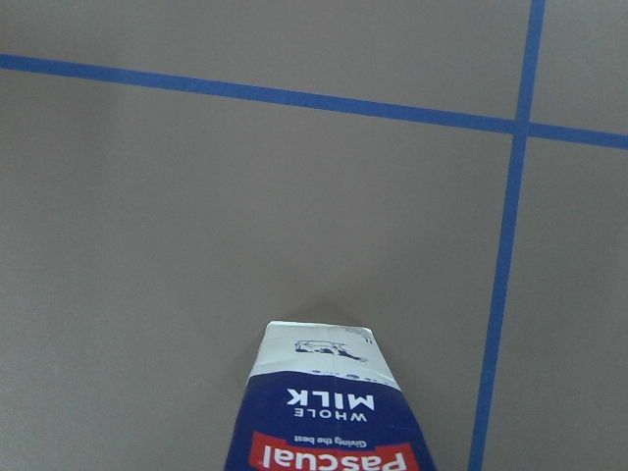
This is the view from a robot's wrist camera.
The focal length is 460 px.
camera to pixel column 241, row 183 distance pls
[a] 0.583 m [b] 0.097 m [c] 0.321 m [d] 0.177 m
c
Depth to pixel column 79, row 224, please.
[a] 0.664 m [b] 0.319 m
b
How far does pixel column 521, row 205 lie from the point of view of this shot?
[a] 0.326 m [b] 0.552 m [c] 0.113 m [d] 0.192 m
a
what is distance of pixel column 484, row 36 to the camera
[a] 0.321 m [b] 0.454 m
a
